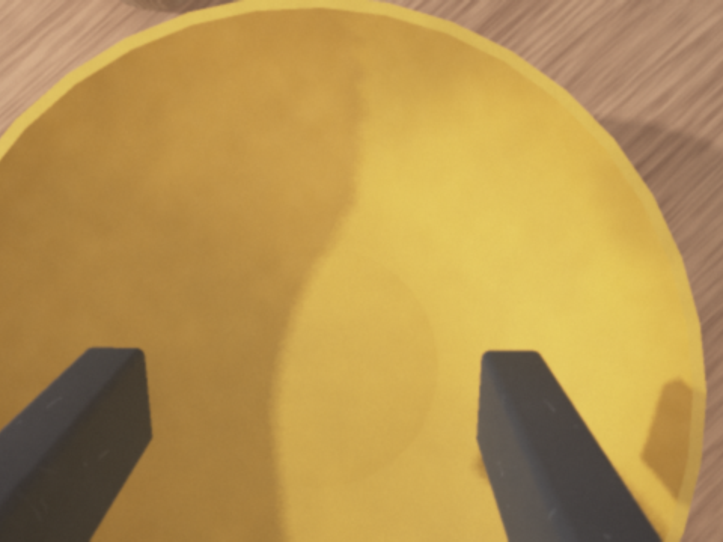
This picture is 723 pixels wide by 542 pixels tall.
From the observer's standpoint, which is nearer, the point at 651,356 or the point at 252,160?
the point at 651,356

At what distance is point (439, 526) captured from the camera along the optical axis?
183 mm

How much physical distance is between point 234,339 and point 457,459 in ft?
0.244

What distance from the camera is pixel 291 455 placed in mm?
190

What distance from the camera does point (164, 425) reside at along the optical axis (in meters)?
0.188

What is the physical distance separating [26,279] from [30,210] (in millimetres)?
18

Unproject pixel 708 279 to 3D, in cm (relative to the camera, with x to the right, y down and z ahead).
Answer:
(10.7, 0.3, 20.0)

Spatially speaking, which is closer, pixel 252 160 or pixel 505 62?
pixel 505 62

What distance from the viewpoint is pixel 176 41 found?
5.94 inches

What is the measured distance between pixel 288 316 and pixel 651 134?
12.6 cm

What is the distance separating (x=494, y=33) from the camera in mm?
204

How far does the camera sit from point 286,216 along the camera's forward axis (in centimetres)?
19.3

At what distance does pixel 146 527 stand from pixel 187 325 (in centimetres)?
5.6

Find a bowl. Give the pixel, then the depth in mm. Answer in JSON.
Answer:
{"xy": [309, 277], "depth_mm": 193}

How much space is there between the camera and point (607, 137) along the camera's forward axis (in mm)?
148

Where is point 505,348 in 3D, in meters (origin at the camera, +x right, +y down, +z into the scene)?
(0.042, 0.023, 0.188)

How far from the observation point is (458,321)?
0.192 m
